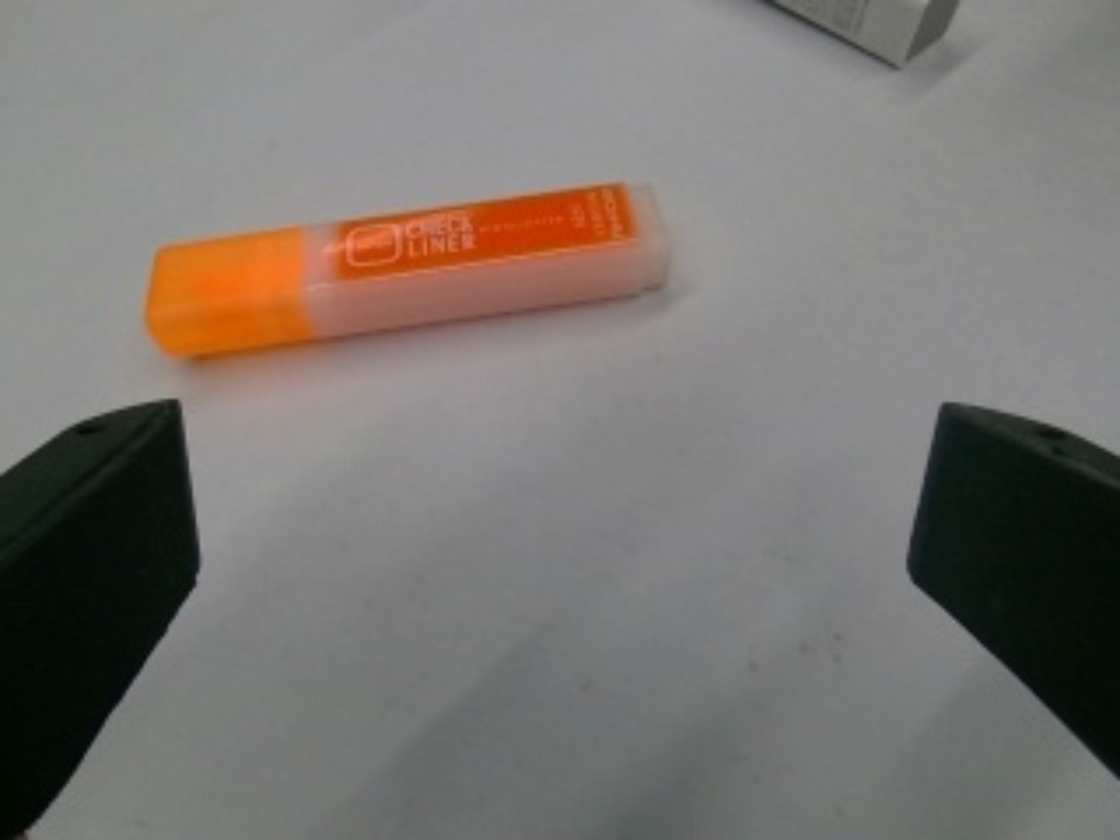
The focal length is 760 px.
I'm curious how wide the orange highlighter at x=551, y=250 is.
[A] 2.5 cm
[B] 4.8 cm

[A]

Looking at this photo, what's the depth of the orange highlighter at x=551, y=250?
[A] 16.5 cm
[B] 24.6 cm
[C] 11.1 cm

[A]

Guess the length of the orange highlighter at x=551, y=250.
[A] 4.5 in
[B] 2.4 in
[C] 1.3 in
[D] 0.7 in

[A]

